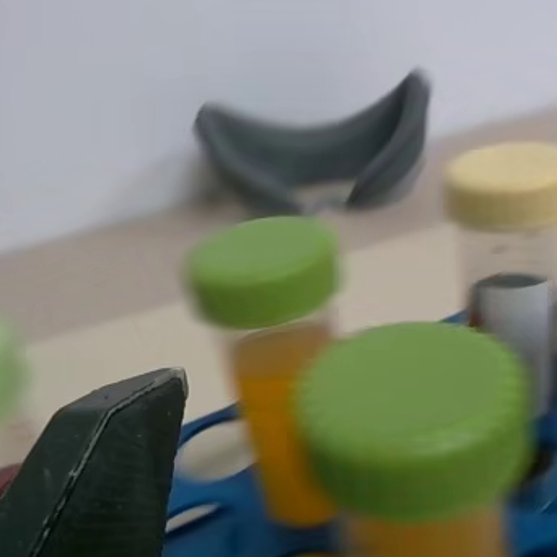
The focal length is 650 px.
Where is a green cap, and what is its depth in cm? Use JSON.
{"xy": [412, 412], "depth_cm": 8.9}
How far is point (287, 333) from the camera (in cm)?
14.9
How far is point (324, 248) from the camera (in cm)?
14.6
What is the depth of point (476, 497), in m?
0.09
